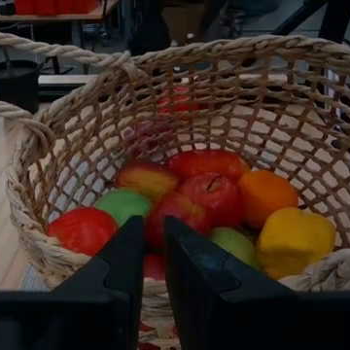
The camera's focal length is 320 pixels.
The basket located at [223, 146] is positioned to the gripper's right.
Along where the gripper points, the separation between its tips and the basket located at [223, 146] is 27.9 centimetres.
